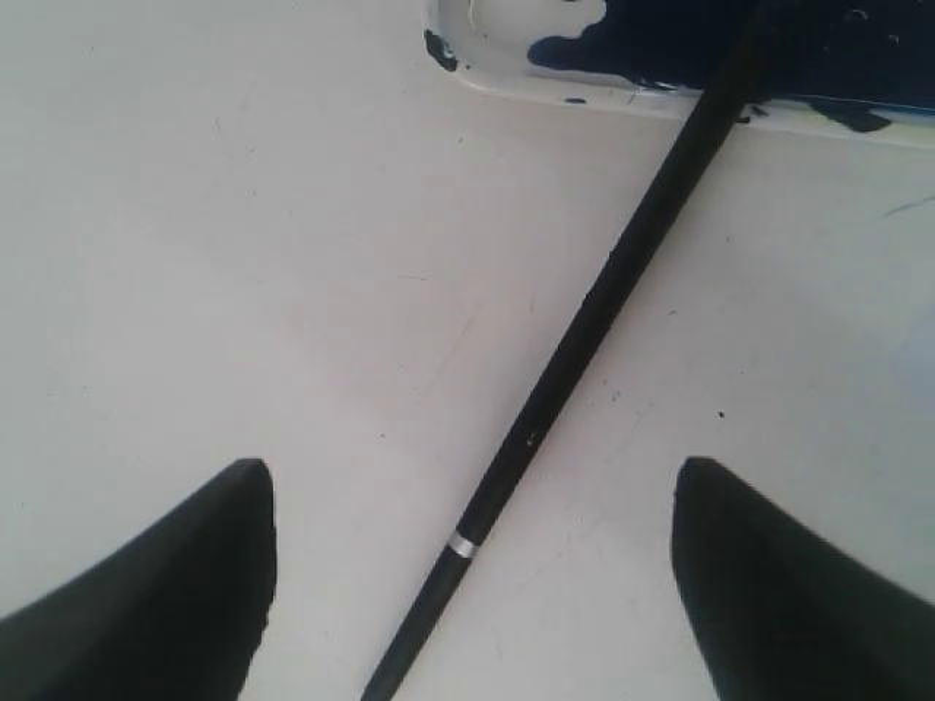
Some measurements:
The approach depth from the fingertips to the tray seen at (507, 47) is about 6.6 inches.
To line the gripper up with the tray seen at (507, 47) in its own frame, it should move 0.5 inches to the right and 2.8 inches up.
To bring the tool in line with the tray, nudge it right.
